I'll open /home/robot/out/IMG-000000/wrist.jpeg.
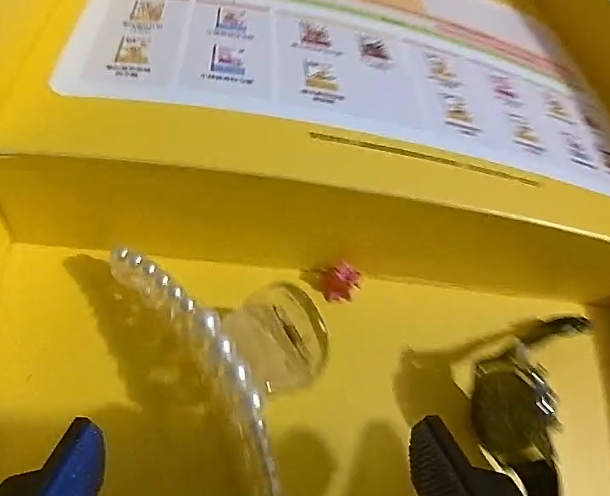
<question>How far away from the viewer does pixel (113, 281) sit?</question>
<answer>About 18.9 centimetres.</answer>
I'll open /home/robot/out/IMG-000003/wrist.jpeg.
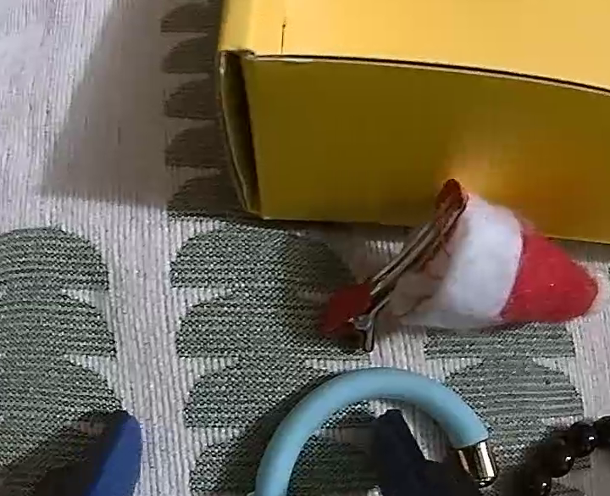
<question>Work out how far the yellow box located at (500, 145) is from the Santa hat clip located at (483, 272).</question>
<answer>About 2.6 centimetres.</answer>
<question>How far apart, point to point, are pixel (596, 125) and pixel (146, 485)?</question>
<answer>About 12.5 centimetres.</answer>
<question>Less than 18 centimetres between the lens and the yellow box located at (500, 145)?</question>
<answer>Yes.</answer>
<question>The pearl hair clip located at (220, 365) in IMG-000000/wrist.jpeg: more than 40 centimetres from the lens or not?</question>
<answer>No.</answer>
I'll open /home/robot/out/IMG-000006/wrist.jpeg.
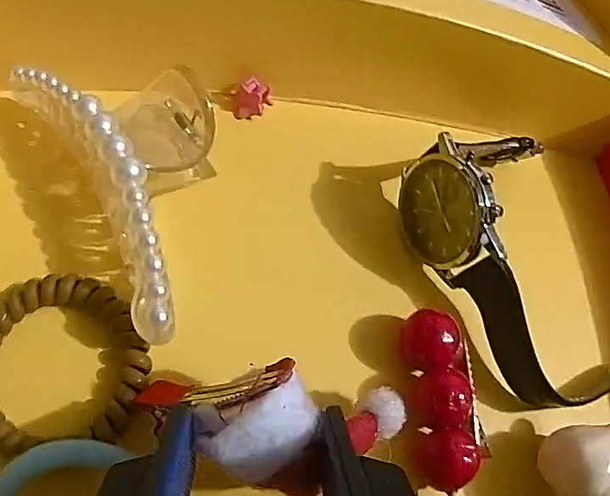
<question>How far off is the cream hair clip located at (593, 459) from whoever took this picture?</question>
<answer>About 13.0 centimetres.</answer>
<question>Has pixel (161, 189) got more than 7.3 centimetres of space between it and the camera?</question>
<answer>Yes.</answer>
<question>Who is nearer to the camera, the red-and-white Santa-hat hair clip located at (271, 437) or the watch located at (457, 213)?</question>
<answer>The red-and-white Santa-hat hair clip.</answer>
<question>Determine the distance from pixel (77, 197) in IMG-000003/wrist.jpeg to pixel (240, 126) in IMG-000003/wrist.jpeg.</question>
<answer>About 5.9 centimetres.</answer>
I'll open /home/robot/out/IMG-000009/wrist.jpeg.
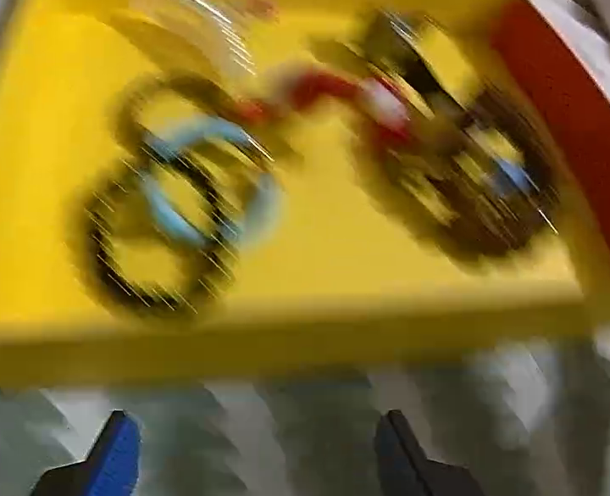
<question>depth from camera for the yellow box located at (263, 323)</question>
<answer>About 15.3 centimetres.</answer>
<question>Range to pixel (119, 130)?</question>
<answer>About 24.4 centimetres.</answer>
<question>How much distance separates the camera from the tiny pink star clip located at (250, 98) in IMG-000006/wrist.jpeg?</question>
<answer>About 18.9 centimetres.</answer>
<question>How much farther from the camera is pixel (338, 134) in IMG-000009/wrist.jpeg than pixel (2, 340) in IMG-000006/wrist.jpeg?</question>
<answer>13.7 centimetres.</answer>
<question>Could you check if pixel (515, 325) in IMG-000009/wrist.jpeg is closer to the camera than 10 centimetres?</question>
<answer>No.</answer>
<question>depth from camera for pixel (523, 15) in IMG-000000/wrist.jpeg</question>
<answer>About 32.5 centimetres.</answer>
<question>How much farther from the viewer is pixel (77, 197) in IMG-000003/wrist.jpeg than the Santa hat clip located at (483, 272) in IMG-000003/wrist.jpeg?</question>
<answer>About 3.4 centimetres.</answer>
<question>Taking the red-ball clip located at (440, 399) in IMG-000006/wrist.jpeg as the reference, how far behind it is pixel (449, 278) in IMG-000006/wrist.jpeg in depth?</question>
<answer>About 2.9 centimetres.</answer>
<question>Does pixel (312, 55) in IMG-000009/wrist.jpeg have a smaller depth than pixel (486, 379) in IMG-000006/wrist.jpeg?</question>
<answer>No.</answer>
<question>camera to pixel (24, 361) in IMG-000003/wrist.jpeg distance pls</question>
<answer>About 11.6 centimetres.</answer>
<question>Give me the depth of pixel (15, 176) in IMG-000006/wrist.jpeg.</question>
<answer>About 16.0 centimetres.</answer>
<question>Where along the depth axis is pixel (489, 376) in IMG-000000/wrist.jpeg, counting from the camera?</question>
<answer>About 19.2 centimetres.</answer>
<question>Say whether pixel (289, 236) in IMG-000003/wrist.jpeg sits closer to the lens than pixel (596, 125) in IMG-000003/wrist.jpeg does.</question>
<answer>No.</answer>
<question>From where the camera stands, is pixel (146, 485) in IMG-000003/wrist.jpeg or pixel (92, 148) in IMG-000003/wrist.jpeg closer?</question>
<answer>Pixel (146, 485) in IMG-000003/wrist.jpeg.</answer>
